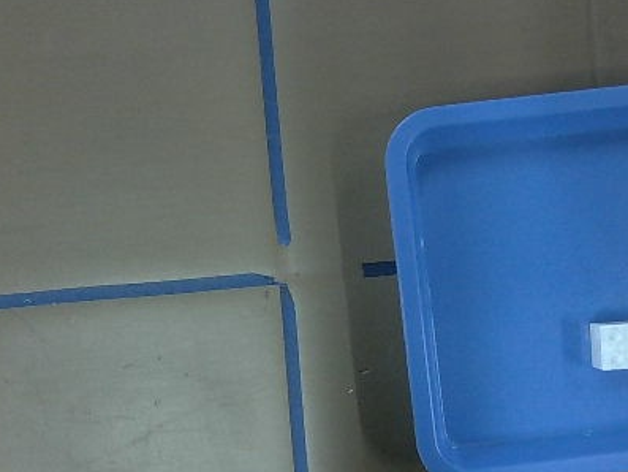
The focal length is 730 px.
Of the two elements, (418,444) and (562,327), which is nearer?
(418,444)

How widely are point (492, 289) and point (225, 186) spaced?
20.9 centimetres

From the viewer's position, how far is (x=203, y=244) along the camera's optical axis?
0.54 meters

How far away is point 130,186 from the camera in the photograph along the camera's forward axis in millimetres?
537

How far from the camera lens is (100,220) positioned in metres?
0.54

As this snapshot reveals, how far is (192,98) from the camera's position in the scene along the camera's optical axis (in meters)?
0.54

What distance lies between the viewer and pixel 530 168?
0.54 m

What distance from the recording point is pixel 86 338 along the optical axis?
53.3cm

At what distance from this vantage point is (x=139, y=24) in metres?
0.54

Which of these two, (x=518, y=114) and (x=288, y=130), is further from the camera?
(x=288, y=130)

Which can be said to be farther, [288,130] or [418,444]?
[288,130]

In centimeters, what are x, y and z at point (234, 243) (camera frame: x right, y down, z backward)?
(-5.8, 0.5, -53.7)

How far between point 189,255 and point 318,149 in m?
0.12

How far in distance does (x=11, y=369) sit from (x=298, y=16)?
331mm

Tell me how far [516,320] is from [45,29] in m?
0.40

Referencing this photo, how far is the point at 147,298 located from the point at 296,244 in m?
0.12

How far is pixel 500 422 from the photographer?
0.53 m

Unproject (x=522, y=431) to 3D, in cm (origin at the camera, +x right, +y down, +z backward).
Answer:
(15.3, 14.4, -53.2)

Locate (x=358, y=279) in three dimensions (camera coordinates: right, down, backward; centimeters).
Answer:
(3.2, 3.2, -53.6)

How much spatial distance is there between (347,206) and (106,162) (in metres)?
0.18

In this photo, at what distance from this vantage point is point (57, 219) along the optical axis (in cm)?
53.6
